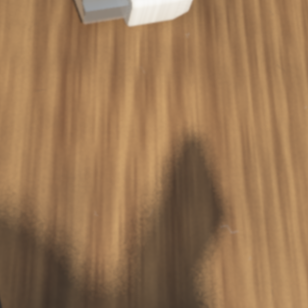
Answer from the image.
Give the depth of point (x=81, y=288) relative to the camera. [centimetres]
17.5
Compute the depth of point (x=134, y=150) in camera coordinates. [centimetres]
19.7
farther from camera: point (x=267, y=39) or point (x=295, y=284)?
point (x=267, y=39)
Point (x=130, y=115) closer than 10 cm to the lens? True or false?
false
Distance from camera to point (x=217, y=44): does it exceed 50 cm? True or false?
false
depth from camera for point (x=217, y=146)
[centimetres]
20.3
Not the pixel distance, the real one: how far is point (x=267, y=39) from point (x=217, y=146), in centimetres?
4.9
